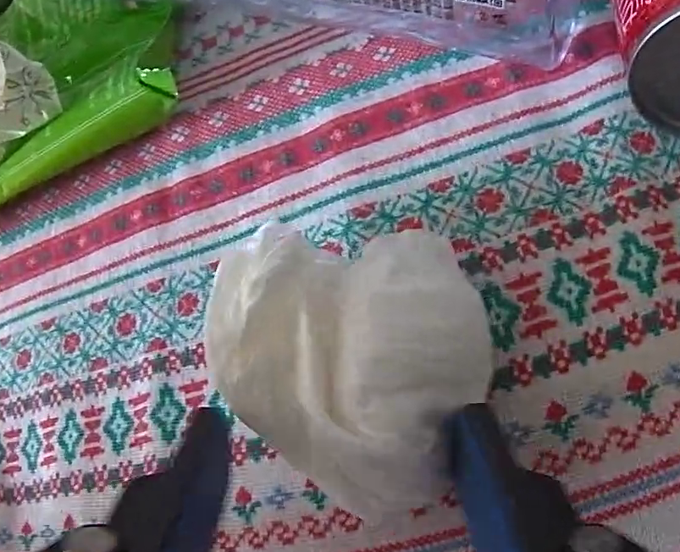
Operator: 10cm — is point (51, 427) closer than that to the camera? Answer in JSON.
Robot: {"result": false}
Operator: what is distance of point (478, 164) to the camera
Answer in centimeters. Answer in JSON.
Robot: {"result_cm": 15.4}
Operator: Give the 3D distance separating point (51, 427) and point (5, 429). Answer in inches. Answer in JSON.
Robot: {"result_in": 0.9}
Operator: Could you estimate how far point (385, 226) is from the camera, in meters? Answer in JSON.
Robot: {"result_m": 0.156}
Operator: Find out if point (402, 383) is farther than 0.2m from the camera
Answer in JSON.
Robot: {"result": false}
